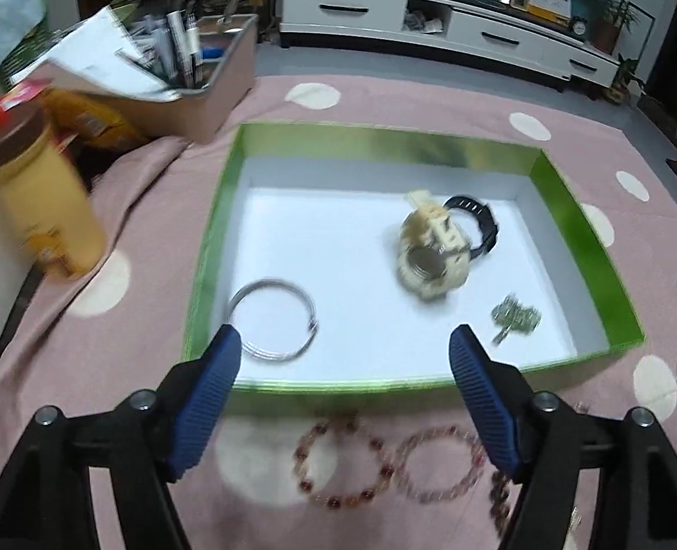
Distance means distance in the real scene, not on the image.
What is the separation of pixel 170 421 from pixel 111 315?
0.690ft

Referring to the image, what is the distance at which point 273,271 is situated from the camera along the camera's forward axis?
27.1cm

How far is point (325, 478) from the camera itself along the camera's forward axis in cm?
19.3

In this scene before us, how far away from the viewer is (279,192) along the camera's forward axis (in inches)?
12.52

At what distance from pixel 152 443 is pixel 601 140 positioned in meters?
0.70

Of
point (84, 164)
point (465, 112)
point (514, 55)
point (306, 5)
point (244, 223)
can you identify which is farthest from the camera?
point (514, 55)

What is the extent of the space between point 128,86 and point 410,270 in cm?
30.6

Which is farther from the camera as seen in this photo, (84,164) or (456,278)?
(84,164)

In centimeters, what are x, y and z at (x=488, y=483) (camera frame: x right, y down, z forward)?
(9.6, 13.9, 19.2)

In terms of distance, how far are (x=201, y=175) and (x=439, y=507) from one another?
0.34m

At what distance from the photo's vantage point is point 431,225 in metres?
0.24

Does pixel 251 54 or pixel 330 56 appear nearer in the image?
pixel 251 54

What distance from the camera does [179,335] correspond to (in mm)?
235

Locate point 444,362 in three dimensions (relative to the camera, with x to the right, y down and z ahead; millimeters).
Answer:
(74, 62, 241)

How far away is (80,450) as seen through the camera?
6.1 cm

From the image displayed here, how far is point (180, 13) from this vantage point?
1.000 feet

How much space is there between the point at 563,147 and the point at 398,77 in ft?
4.16

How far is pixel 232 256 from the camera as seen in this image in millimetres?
260

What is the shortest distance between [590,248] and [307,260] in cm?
22.8

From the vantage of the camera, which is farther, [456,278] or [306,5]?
[306,5]

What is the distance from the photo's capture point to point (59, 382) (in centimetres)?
19.6

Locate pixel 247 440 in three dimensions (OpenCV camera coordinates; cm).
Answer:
(-5.6, 10.3, 20.1)

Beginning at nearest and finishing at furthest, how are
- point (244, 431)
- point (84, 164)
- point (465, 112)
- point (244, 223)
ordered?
point (244, 431)
point (244, 223)
point (84, 164)
point (465, 112)
